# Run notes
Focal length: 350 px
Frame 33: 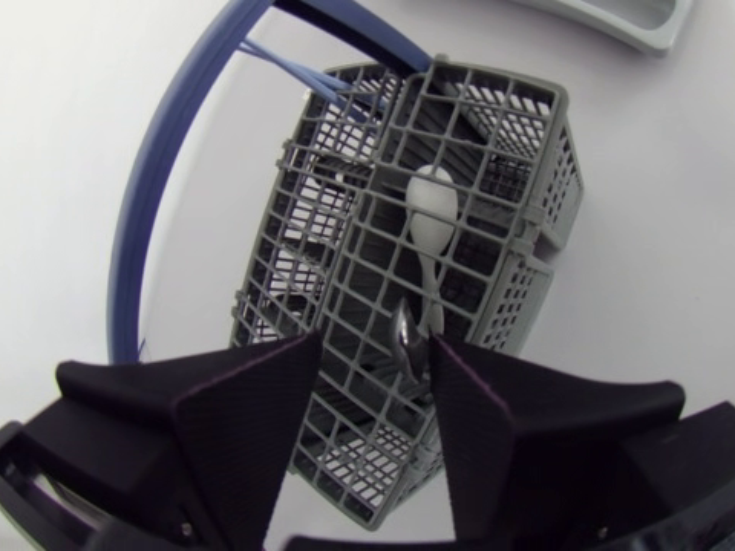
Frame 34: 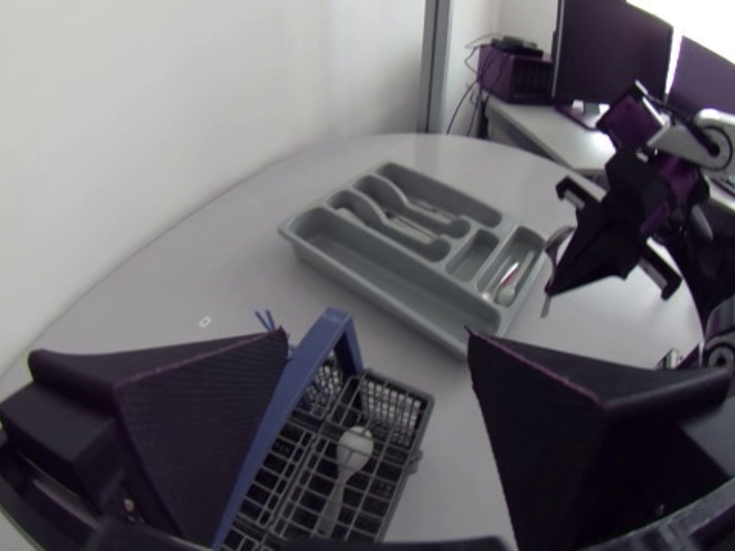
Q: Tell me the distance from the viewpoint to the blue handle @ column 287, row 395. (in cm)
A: ~16.8 cm
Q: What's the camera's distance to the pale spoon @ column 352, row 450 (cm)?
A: ~23.4 cm
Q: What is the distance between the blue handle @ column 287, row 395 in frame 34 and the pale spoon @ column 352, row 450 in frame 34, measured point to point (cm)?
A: ~9.9 cm
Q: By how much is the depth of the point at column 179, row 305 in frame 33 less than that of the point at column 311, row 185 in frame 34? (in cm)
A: 13.0 cm
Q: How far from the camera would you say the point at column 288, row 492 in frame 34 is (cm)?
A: ~21.1 cm
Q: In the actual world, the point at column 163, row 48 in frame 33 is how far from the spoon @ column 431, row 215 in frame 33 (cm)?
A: ~60.2 cm
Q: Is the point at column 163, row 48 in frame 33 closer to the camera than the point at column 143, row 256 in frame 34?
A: yes
